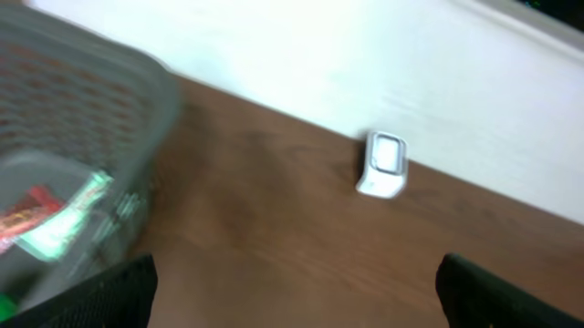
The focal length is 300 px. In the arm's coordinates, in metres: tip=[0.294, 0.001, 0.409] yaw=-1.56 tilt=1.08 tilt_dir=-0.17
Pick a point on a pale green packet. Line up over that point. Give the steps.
Pale green packet: at (46, 241)
Where the gripper would land: below the picture
Gap right in the picture ≈ -0.217 m
Gap up in the picture ≈ 0.101 m
Picture right, in the arm's axes = (cos(yaw), sin(yaw)) = (cos(-1.56), sin(-1.56)) = (0.011, -1.000)
Picture up, in the arm's axes = (-sin(yaw), cos(yaw)) = (1.000, 0.011)
Move = gap right * picture right + gap up * picture up = -0.217 * (0.011, -1.000) + 0.101 * (1.000, 0.011) = (0.099, 0.218) m
Goal = tip + move = (0.294, 0.001) + (0.099, 0.218) = (0.393, 0.219) m
Length of the move = sqrt(0.099^2 + 0.218^2) = 0.239 m
Lined up before moving (within 0.02 m)? 0.239 >= 0.02, so no
